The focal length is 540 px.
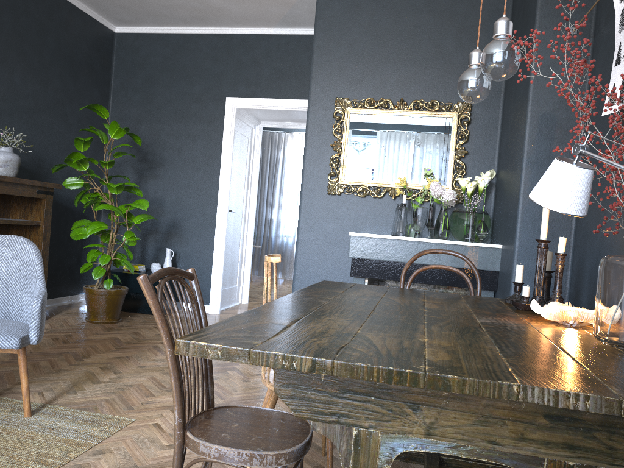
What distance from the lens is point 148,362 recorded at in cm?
356

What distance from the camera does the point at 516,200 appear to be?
3068mm

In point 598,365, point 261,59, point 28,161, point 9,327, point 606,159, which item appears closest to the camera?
point 606,159

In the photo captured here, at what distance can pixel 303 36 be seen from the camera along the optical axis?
5511 mm

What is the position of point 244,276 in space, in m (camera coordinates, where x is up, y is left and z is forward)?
(-0.41, 0.83, 6.59)

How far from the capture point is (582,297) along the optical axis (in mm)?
2676

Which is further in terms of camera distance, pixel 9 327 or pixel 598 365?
pixel 9 327

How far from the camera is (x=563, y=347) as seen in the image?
1.33 m

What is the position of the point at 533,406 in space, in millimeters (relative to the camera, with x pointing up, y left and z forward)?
(-329, -445, 1086)

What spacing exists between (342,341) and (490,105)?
3396 millimetres

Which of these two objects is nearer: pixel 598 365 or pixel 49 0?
pixel 598 365

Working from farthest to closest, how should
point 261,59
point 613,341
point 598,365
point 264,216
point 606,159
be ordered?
point 264,216
point 261,59
point 613,341
point 598,365
point 606,159

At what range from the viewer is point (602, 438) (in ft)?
3.48

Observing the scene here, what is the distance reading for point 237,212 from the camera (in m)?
6.26

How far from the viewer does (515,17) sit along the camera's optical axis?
12.4ft

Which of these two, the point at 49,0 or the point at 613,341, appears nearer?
the point at 613,341

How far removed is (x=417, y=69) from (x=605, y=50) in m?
1.68

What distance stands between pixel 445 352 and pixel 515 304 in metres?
1.03

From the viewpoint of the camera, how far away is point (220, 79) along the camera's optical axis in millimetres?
5695

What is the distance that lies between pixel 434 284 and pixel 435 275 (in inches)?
2.2

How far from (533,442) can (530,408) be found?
0.07m

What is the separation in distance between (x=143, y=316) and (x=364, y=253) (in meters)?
2.59

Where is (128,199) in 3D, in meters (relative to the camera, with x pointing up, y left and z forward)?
(0.47, 2.01, 5.92)
